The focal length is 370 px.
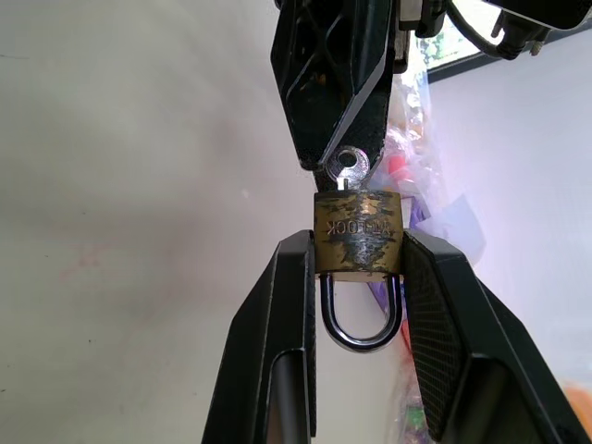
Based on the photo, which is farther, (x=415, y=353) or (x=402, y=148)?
(x=402, y=148)

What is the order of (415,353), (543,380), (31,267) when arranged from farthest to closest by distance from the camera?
(31,267) → (415,353) → (543,380)

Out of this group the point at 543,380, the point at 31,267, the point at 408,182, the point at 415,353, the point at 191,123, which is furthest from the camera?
the point at 408,182

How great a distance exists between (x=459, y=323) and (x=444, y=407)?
1.6 cm

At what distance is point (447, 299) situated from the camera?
6.6 cm

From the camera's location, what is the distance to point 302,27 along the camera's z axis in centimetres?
9.5

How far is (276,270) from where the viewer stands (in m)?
0.080

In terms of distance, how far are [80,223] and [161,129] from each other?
68 millimetres

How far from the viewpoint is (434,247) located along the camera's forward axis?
85 mm

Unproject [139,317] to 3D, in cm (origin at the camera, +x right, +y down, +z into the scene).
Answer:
(-6.6, 4.2, 15.8)

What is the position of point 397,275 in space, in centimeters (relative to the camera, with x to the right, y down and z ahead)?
(2.8, 1.4, 9.5)

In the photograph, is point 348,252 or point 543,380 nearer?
point 543,380

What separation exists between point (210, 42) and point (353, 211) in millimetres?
205

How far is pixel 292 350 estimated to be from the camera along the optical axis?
0.061 metres

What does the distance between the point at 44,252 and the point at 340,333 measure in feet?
0.357

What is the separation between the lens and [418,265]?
8.4 centimetres

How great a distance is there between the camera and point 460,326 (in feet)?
0.203

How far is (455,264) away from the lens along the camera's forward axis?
74 mm

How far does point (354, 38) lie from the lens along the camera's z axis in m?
0.091

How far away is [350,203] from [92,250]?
108 mm

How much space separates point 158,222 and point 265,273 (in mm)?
115

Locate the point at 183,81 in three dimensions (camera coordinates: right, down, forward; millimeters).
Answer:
(-63, -82, 211)

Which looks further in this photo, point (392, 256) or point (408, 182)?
point (408, 182)
